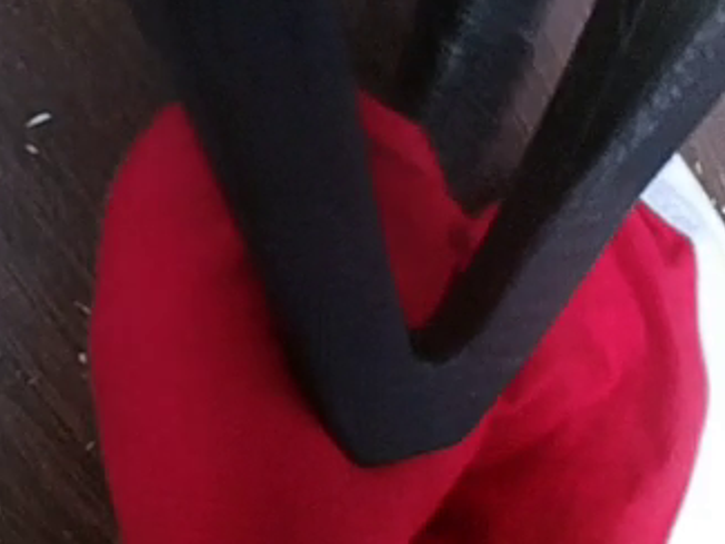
[request] In this picture, how far from the camera is the spot at (572, 210) in centimetres?
[reply] 6.3 centimetres
[request] Depth estimate for the spot at (641, 241), please. Use centimetres.
[reply] 12.4 centimetres
[request] I need the actual distance from the spot at (538, 255) to the spot at (246, 108), not the on-screen one. Use centimetres.
[reply] 3.3 centimetres
[request] How far from the camera would you say the spot at (132, 386) is in centimetres?
[reply] 7.0 centimetres
[request] Estimate the camera's range to the spot at (538, 255). Use centimetres.
[reply] 6.6 centimetres
